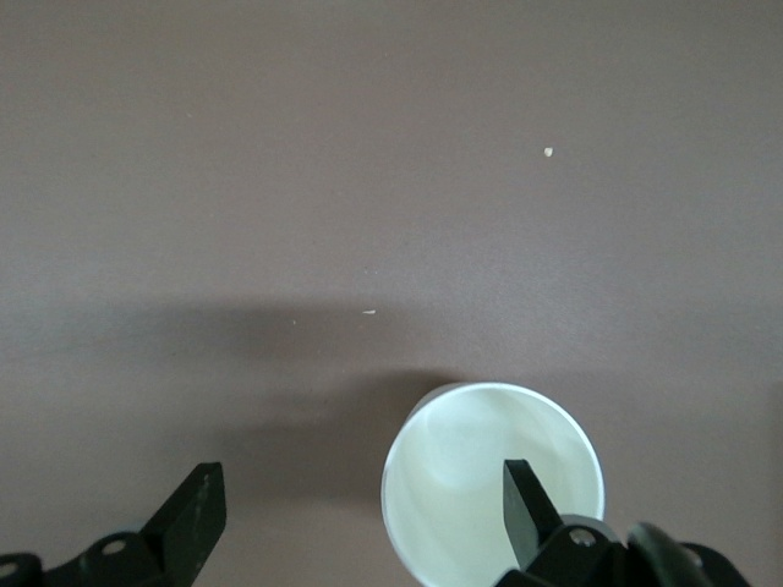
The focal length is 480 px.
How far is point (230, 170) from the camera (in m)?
0.25
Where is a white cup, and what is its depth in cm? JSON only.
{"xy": [442, 486], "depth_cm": 23.0}
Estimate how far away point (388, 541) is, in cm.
23.8
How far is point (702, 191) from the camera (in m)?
0.25
